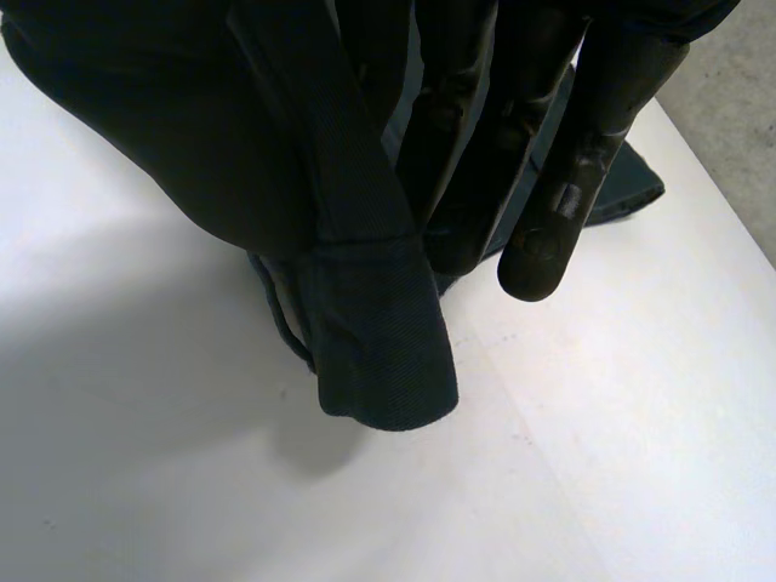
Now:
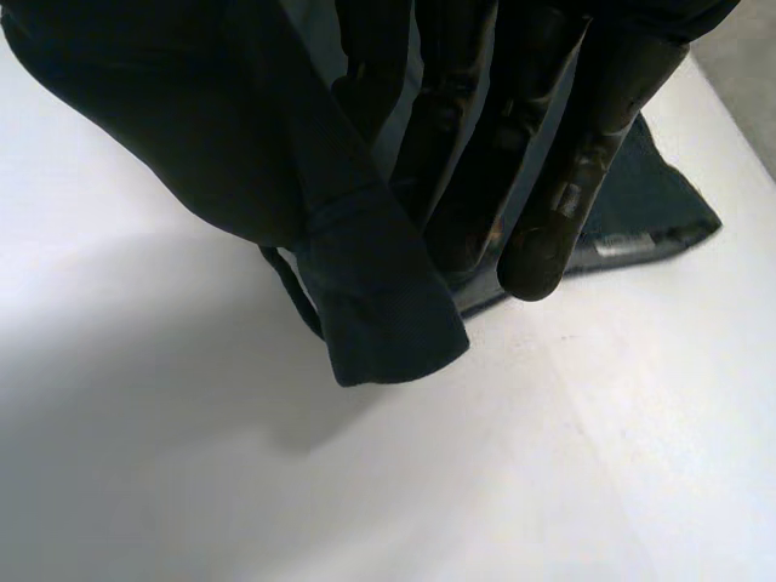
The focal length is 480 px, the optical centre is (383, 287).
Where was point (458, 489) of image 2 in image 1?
[391, 529]
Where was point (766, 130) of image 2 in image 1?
[692, 114]
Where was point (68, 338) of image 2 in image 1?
out of view
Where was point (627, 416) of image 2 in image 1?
[580, 417]
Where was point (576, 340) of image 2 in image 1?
[520, 336]
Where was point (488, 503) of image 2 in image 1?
[427, 542]
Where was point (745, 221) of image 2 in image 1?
[679, 203]
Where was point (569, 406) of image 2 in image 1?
[516, 413]
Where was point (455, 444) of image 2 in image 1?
[384, 474]
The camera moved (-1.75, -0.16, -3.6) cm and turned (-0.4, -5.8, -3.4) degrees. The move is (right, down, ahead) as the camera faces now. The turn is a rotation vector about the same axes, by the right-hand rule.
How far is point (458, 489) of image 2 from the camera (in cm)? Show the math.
In image 1: (391, 529)
Lens distortion: small
Corrected for the turn = (391, 529) rotated by (0.4, 5.8, 3.4) degrees = (425, 528)
Shift in y = 528 - 489 = 39 px
Pixels from centre = 528 - 287 = 241 px
Depth = (focal length × move down - pixels from centre × move ahead) / shift = (480 × (-0.16) - 241 × (-3.6)) / 39 = (-76.8 - (-867.6)) / 39 = 790.8 / 39 = 20.3 cm
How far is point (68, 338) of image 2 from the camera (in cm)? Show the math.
In image 1: out of view, so can't triangulate
Depth by eye ≈ 16.5 cm
